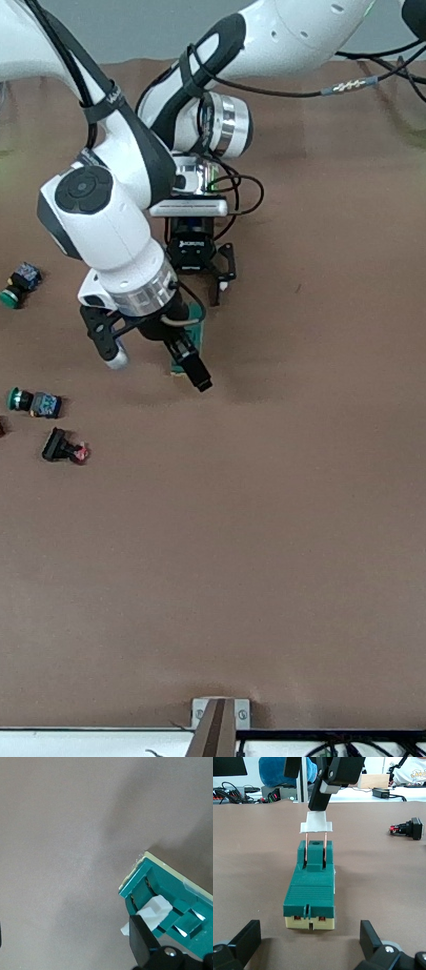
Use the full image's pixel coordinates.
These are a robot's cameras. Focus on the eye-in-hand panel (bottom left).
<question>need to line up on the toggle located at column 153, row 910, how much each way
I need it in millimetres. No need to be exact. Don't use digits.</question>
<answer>Right sixty-six millimetres / up five millimetres</answer>
